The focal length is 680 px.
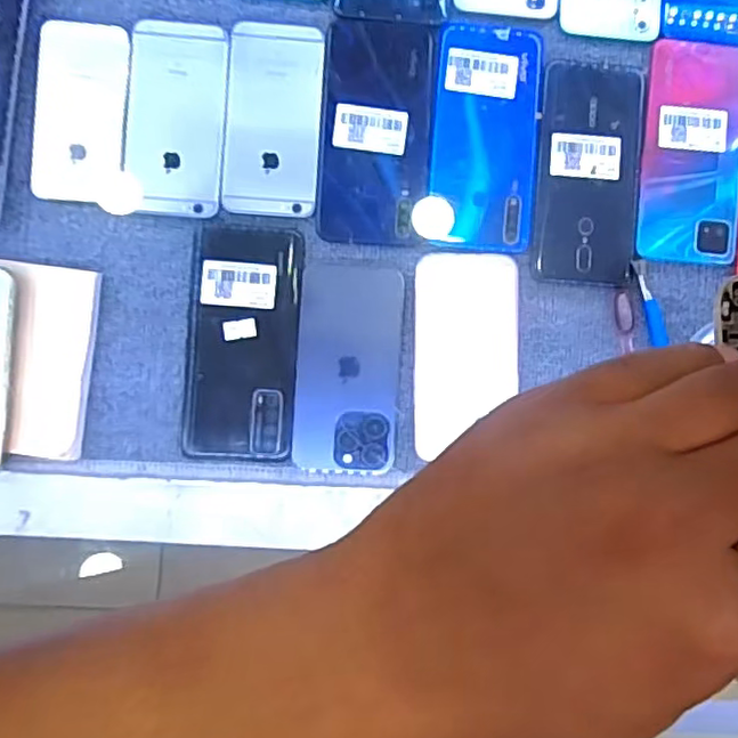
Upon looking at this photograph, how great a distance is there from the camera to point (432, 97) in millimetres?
485

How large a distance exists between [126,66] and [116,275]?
14.3 cm

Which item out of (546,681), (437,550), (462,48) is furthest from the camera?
(462,48)

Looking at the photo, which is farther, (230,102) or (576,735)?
(230,102)

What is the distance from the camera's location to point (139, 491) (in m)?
0.519

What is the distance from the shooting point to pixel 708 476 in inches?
5.88

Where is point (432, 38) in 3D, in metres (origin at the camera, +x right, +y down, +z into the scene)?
(0.049, -0.236, 0.485)

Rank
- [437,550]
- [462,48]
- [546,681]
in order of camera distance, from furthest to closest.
[462,48] > [437,550] > [546,681]

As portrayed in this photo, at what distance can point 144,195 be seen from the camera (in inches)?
20.15

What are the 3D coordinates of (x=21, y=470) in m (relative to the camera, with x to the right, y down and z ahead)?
(-0.229, 0.069, 0.519)

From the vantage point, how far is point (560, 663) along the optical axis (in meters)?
0.144

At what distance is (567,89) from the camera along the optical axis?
18.66 inches

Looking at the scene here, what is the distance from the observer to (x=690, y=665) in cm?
13.4

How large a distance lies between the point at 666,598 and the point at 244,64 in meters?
0.475

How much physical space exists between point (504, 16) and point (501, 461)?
42.4 centimetres

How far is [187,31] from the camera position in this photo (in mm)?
510

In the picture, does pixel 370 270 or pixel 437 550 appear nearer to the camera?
pixel 437 550

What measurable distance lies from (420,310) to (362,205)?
8.5 centimetres

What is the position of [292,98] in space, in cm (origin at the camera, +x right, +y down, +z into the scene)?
(-4.9, -19.0, 49.8)

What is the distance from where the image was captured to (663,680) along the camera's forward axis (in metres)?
0.136

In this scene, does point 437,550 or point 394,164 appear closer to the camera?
point 437,550

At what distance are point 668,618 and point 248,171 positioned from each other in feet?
1.452

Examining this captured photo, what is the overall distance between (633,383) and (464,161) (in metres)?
0.346
